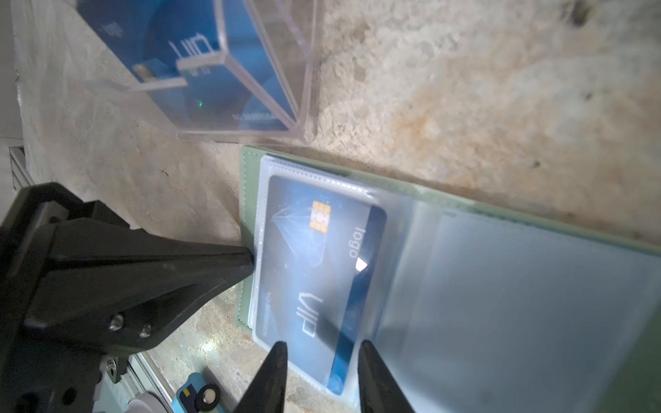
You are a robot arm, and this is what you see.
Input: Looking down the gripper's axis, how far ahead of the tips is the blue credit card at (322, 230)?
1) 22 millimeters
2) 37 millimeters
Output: 1)
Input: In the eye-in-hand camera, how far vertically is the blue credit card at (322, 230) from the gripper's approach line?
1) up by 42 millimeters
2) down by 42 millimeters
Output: 1)
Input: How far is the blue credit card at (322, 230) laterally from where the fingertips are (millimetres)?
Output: Right by 3 millimeters.
